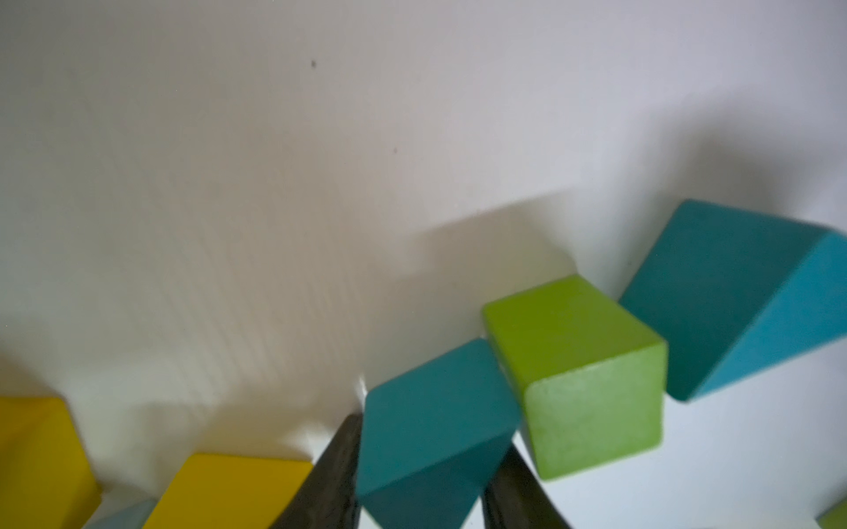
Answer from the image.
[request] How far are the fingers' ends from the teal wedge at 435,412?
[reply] About 0.027 metres
